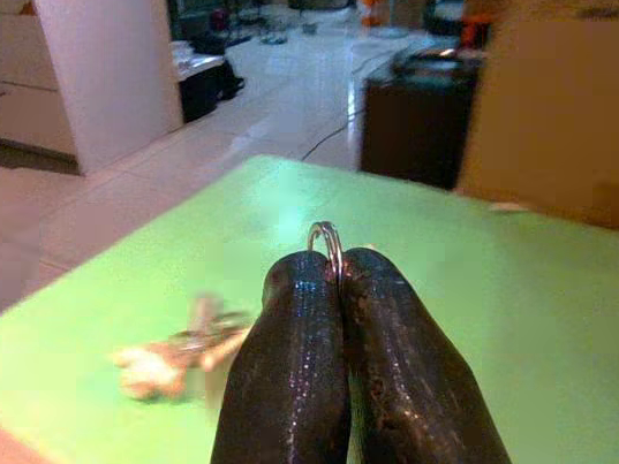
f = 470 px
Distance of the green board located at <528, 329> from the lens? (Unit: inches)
14.7 inches.
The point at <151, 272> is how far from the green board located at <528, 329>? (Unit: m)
0.322 metres.
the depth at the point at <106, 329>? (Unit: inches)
13.9 inches.
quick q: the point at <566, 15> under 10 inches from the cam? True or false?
False.
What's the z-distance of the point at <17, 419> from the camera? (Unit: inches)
11.3 inches.
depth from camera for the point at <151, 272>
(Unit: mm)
419 millimetres.
